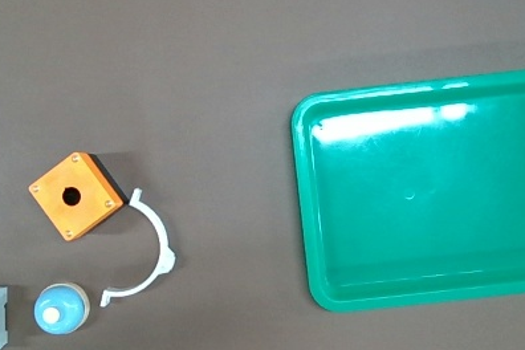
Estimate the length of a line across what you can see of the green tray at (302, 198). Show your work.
Real span ≈ 26.3 cm
Opposite edges: (427, 81), (451, 300)
Apparent span = √((451 - 427)² + (300 - 81)²) = 220 px
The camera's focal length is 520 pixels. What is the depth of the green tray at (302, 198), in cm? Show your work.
Depth = focal length × real span / apparent span = 520 × 26.3 / 220 = 62.2 cm
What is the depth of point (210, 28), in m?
0.638
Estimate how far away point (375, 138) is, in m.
0.636
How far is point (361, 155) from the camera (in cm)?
63.7
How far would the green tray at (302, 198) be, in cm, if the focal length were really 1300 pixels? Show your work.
Depth = focal length × real span / apparent span = 1300 × 26.3 / 220 = 155.4 cm
